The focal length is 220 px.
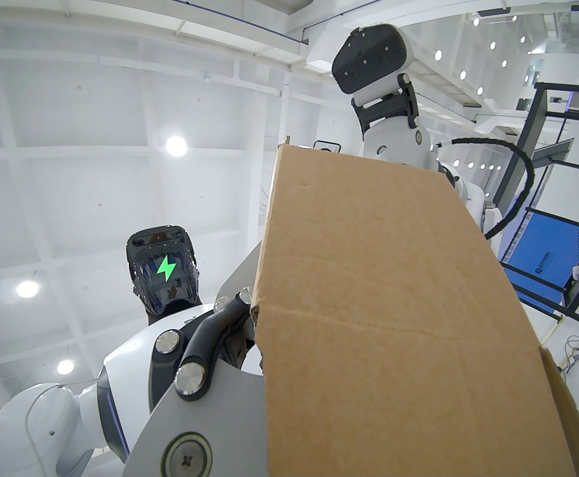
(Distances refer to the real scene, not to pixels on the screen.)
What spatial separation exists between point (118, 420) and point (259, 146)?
12.491 ft

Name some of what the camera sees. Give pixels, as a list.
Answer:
- carton (388, 315)

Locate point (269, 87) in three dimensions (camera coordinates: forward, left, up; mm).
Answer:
(3536, -27, 2501)

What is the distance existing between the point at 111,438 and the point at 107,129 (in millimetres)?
3691

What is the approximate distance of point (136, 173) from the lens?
315.9 centimetres

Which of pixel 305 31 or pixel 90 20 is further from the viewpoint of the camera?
pixel 305 31

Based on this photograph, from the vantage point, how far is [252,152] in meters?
3.671

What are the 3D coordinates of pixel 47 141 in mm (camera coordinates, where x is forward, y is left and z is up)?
(2691, 2782, 1232)

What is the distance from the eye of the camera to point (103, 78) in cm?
273.5

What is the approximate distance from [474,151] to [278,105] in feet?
15.057

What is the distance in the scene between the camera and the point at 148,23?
2.643 metres

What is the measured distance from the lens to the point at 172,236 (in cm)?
52.4

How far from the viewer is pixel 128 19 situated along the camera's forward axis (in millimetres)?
2532

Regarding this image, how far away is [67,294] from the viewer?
319.1 centimetres

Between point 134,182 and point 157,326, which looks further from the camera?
point 134,182

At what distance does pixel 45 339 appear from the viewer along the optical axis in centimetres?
318.6

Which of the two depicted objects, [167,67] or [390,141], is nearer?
[390,141]

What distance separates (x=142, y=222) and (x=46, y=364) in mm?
2612
